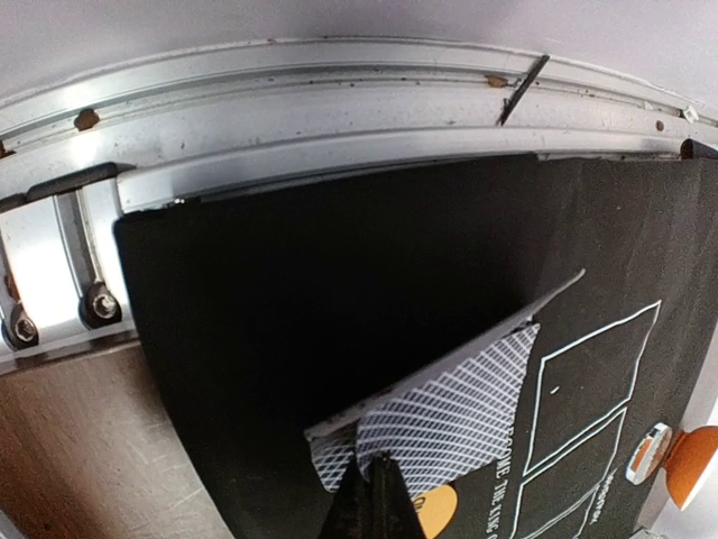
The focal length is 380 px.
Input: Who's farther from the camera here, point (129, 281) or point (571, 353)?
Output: point (571, 353)
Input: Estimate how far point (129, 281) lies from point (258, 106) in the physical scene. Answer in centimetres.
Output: 8.5
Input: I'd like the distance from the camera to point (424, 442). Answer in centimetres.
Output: 10.5
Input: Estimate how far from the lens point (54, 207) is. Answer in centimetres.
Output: 7.6
